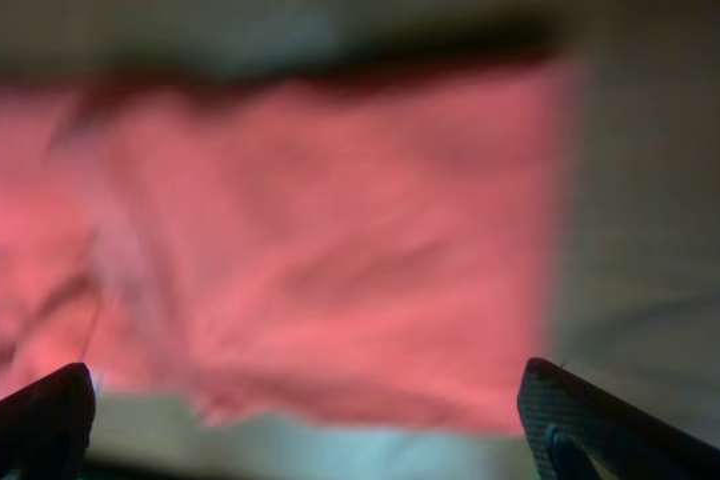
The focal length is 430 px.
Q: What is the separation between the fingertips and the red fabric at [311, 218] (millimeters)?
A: 123 millimetres
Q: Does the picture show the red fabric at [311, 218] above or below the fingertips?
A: above
